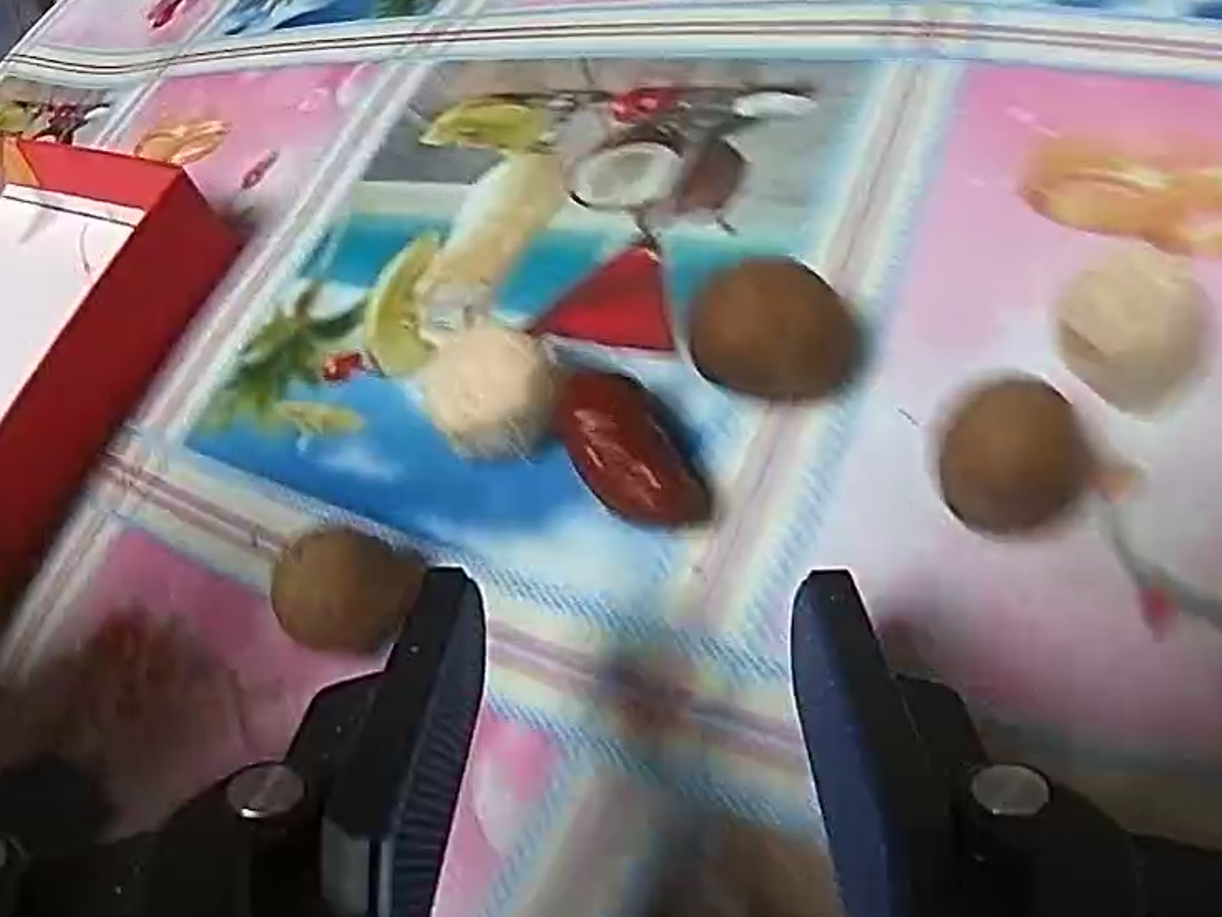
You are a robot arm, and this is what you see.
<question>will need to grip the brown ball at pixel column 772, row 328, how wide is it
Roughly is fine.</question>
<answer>26 mm</answer>
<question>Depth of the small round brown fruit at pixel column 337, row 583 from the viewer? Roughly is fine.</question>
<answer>149 mm</answer>
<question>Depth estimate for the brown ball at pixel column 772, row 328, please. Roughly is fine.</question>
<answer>151 mm</answer>
